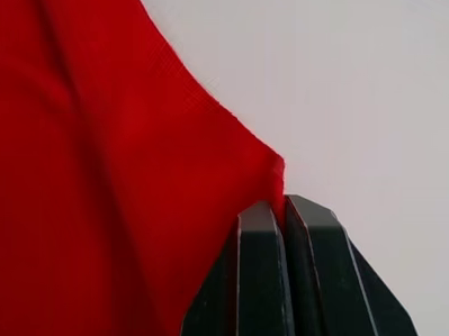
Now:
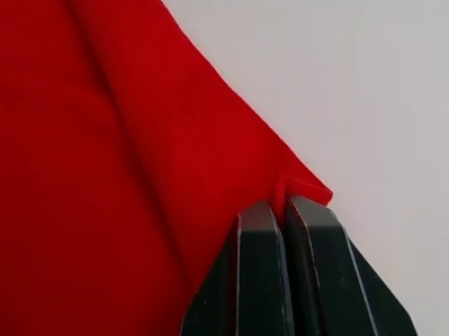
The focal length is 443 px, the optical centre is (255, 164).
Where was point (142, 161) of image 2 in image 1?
[91, 138]
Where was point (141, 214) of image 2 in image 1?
[87, 184]
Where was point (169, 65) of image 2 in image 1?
[122, 53]
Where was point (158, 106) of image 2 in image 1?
[109, 90]
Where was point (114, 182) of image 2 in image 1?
[64, 156]
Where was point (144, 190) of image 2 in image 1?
[91, 164]
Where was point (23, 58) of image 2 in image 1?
out of view
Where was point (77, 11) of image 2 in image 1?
out of view
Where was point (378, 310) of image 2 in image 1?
on the gripper
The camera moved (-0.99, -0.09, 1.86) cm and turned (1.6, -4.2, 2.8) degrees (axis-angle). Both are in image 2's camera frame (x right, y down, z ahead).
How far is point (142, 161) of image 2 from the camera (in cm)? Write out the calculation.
In image 1: (91, 138)
Lens distortion: small
Without the rotation = (91, 138) rotated by (-1.6, 4.2, -2.8) degrees = (126, 158)
Shift in x = 126 - 142 = -16 px
Pixels from centre = 126 - 255 = -129 px
Depth = (focal length · move right - pixels from centre · move ahead) / shift = (443 · (-0.99) - (-129) · 1.86) / (-16) = (-438.57 - (-239.94)) / (-16) = -198.63 / (-16) = 12.4 cm
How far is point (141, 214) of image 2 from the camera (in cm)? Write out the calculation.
In image 1: (87, 184)
Lens distortion: small
Without the rotation = (87, 184) rotated by (-1.6, 4.2, -2.8) degrees = (124, 203)
Shift in x = 124 - 141 = -17 px
Pixels from centre = 124 - 255 = -131 px
Depth = (focal length · move right - pixels from centre · move ahead) / shift = (443 · (-0.99) - (-131) · 1.86) / (-17) = (-438.57 - (-243.66)) / (-17) = -194.91 / (-17) = 11.5 cm
